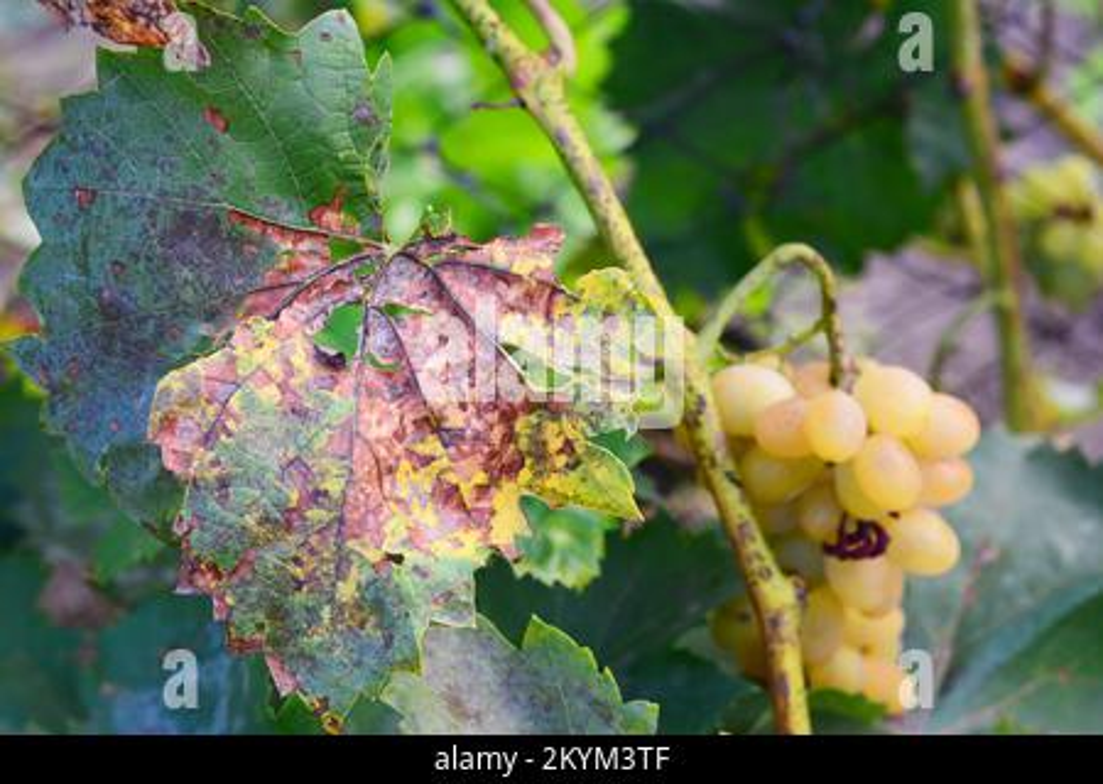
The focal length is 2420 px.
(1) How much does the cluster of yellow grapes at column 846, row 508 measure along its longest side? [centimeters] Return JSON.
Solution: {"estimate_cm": 9.6}
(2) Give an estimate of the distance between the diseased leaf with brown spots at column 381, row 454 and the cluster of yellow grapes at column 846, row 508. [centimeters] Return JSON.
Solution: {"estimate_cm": 16.9}
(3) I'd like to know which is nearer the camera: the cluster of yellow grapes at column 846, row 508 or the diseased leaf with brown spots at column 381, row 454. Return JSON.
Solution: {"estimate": "diseased leaf with brown spots"}
